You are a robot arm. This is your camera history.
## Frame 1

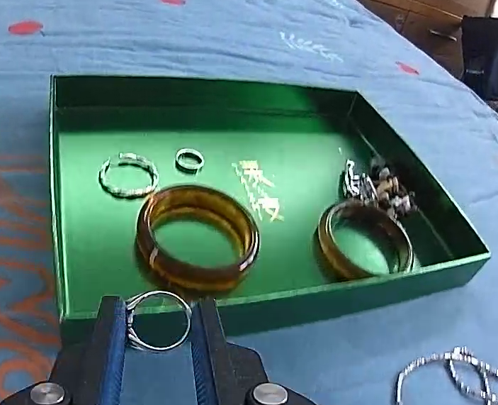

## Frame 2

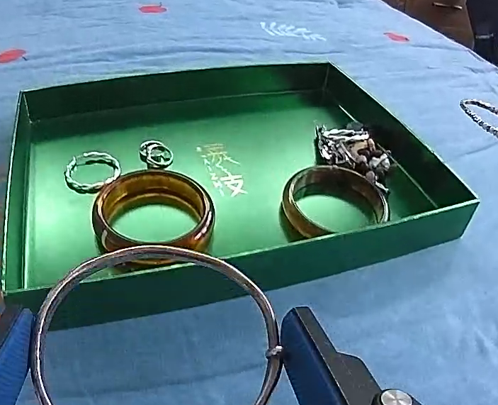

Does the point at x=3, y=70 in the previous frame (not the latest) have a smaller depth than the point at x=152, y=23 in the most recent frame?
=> Yes
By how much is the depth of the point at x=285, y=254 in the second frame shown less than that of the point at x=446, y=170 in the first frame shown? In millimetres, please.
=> 212 mm
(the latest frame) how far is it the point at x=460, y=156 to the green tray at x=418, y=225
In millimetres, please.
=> 162 mm
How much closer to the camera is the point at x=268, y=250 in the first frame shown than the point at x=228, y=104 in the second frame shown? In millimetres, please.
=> 112 mm
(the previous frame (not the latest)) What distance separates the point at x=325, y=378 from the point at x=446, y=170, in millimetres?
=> 303 mm
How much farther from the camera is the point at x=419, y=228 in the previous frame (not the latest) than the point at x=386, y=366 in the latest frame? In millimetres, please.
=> 137 mm
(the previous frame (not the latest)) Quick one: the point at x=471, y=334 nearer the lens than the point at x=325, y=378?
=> No
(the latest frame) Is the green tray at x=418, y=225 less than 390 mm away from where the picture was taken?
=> Yes
